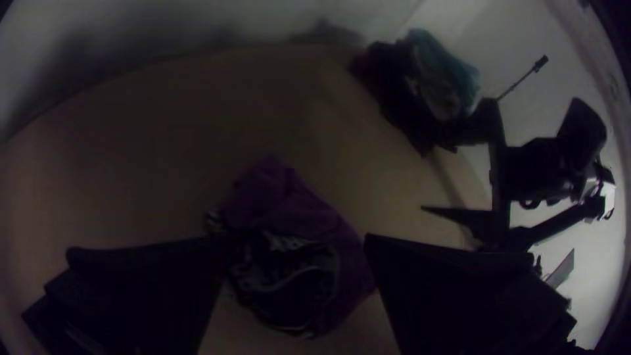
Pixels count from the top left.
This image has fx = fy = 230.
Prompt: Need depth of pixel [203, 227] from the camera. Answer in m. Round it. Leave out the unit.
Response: 0.23

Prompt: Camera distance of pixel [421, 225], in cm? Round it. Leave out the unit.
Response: 36

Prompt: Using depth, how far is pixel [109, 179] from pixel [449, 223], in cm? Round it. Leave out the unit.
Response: 59

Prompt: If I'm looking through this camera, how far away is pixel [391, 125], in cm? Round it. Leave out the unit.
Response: 46

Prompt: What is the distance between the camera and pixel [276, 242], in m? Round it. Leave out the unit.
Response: 0.20

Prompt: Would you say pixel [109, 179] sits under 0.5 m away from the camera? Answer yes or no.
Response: Yes

